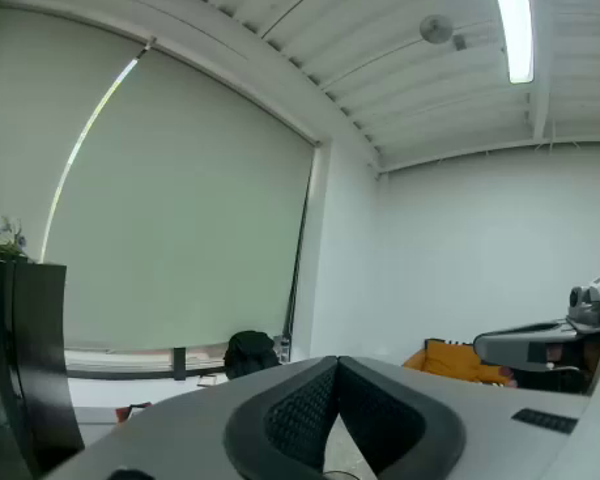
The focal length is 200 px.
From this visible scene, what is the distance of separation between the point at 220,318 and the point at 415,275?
6.275 ft

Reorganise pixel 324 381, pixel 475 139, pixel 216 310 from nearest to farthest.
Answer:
pixel 324 381 → pixel 216 310 → pixel 475 139

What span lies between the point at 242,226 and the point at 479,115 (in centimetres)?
248.5

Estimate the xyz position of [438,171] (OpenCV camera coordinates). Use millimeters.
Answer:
(1627, -874, 1976)

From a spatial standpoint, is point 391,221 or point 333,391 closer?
point 333,391

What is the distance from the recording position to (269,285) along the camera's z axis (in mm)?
1578

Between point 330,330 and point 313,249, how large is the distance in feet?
2.432

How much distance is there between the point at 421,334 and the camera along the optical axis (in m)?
1.643

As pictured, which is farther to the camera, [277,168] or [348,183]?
[348,183]

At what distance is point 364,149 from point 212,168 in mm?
1716

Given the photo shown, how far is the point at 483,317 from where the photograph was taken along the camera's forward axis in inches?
49.15

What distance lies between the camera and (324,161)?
1.921 meters

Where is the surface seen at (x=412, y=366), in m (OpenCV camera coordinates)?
(0.848, 0.987, 1.177)

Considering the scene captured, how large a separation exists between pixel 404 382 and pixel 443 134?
8.772ft

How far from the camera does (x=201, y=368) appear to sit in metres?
1.145

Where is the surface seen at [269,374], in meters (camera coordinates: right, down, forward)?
(-0.016, 0.062, 0.081)

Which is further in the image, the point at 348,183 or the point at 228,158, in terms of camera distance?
the point at 348,183

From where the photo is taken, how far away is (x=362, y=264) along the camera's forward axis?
2057 millimetres

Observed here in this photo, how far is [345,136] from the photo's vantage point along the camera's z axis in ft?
6.644

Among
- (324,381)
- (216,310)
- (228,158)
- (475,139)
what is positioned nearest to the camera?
(324,381)

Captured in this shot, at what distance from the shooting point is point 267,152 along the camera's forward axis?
65.06 inches

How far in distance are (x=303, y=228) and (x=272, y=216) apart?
35.2cm

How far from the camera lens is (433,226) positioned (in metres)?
1.870
